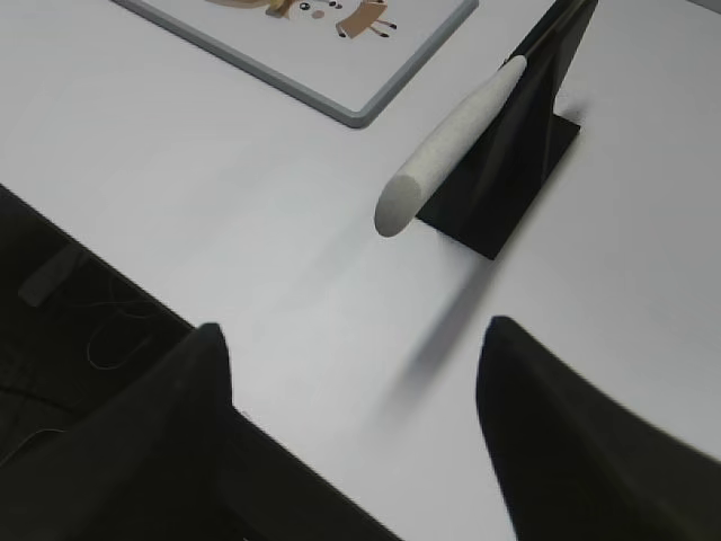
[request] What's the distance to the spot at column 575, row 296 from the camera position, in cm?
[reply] 38.4 centimeters
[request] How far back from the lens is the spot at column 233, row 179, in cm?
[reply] 42.5 centimeters
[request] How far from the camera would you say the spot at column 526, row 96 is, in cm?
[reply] 33.5 centimeters
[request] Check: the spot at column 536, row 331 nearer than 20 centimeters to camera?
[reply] no
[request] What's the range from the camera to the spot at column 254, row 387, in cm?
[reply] 34.3 centimeters
